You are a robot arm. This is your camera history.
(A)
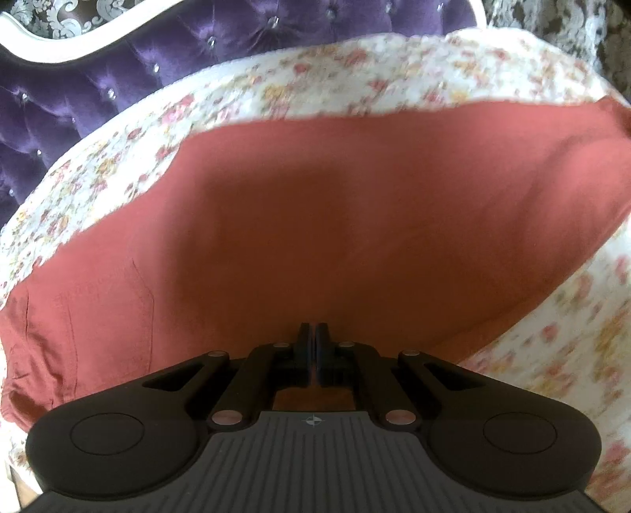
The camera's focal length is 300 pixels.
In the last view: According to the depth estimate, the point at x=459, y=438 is 5.0 cm from the camera.
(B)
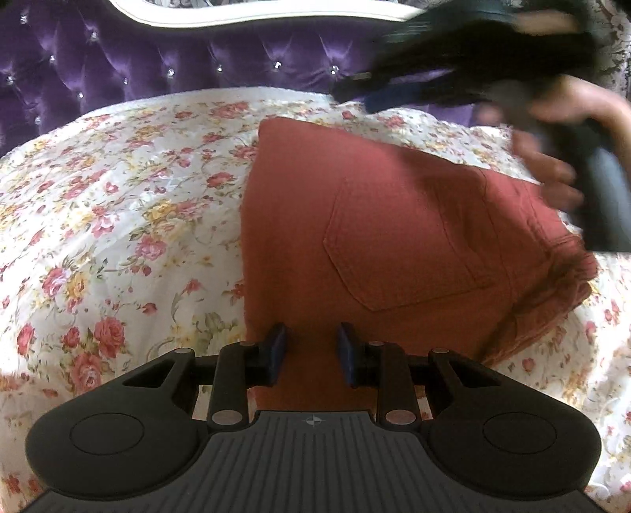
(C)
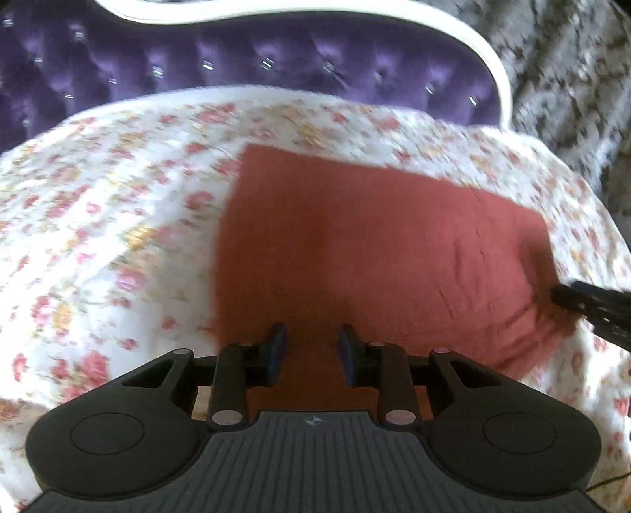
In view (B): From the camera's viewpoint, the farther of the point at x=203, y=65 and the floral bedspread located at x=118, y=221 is the point at x=203, y=65.
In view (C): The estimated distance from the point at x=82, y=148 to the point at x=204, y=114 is 19.5 cm.
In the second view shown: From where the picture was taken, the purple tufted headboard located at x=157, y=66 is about 39.9 cm away.
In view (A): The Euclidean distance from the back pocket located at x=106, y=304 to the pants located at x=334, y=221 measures 18.3 cm.
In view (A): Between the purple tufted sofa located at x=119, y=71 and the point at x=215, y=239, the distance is 43.4 cm.
